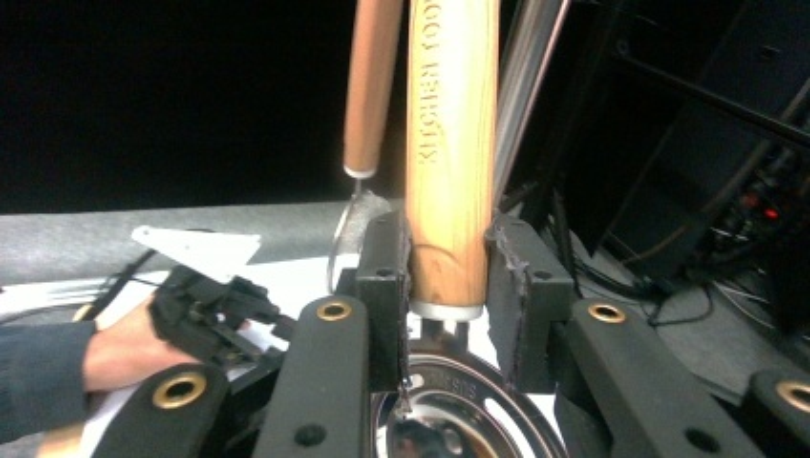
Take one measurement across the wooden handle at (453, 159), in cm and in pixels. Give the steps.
Real size ≈ 2.0 cm
Opposite edges: (408, 158), (492, 160)
Apparent size = √((492 - 408)² + (160 - 158)²) = 84 px
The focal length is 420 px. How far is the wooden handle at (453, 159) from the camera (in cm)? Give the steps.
Depth = focal length · real size / apparent size = 420 · 2.0 / 84 = 10.0 cm
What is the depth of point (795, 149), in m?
0.85
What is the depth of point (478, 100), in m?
0.10
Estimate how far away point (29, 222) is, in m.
1.38
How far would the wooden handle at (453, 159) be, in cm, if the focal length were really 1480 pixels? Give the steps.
Depth = focal length · real size / apparent size = 1480 · 2.0 / 84 = 35.2 cm
